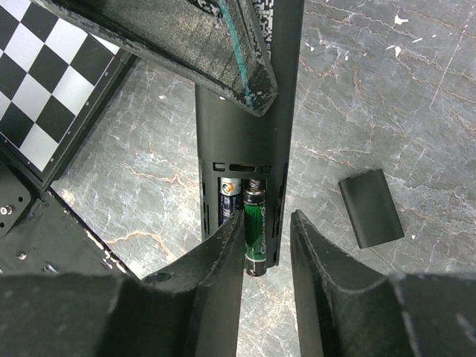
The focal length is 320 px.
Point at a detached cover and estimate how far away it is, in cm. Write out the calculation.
Location: (371, 211)
Endpoints: (359, 175), (382, 242)
Size in pixels = √((382 - 359)² + (242 - 175)²) = 71 px
Actual size ≈ 6.1 cm
Depth = focal length × actual size / size in pixels = 320 × 6.1 / 71 = 27.5 cm
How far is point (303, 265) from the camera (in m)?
0.093
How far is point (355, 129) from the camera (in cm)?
28.2
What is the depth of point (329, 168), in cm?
28.9
